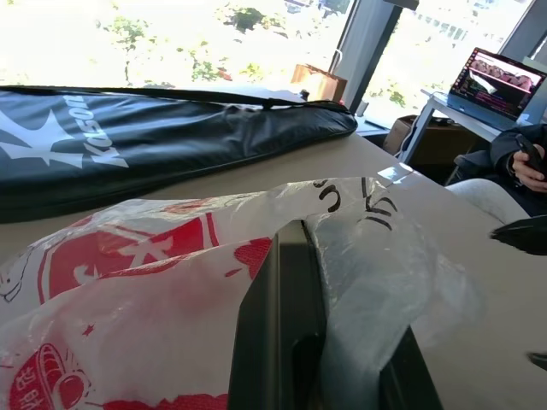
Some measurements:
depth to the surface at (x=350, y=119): 673 millimetres
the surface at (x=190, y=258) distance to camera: 117 millimetres
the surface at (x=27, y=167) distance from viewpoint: 328 millimetres
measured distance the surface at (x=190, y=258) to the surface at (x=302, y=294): 62 millimetres
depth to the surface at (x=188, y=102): 527 millimetres
